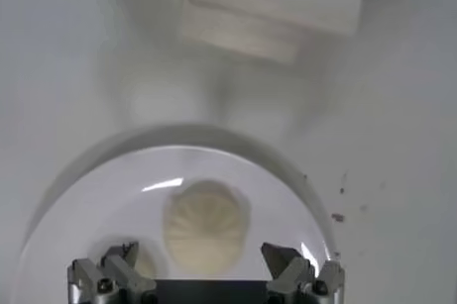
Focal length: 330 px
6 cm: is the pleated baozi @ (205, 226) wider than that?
Yes.
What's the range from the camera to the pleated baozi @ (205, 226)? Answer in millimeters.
325 mm.
